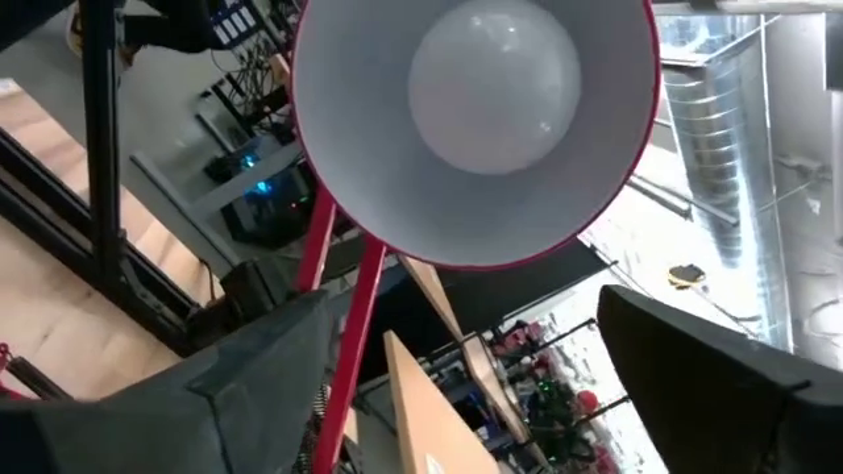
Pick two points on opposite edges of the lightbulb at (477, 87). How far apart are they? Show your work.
Real size ≈ 6.0 cm
Endpoints: (407, 87), (580, 87)
Size in the image = 580 − 407 = 173 px
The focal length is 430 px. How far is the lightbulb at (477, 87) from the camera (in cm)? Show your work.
Distance from the camera = focal length × real size ÷ size in the image = 430 × 6.0 ÷ 173 = 14.9 cm
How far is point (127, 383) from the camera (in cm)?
43.8
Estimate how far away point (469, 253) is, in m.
0.165
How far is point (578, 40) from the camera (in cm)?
14.3
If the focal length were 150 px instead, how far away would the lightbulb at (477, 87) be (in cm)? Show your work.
Distance from the camera = focal length × real size ÷ size in the image = 150 × 6.0 ÷ 173 = 5.2 cm
